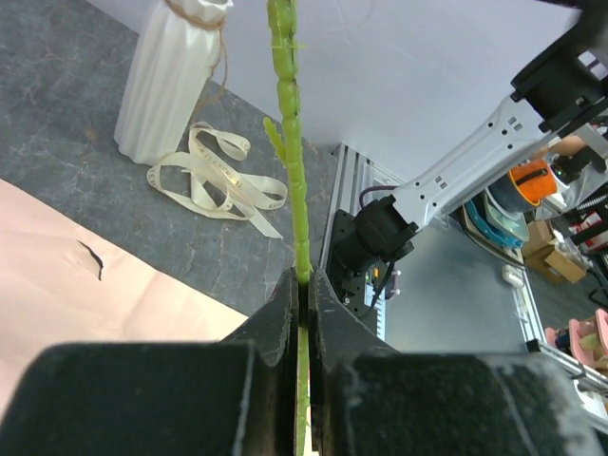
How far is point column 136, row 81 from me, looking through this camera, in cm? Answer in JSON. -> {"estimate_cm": 42.1}
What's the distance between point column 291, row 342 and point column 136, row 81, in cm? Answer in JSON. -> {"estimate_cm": 43.9}
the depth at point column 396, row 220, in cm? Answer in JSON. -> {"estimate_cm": 50.2}
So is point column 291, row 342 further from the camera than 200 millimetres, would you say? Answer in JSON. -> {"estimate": false}
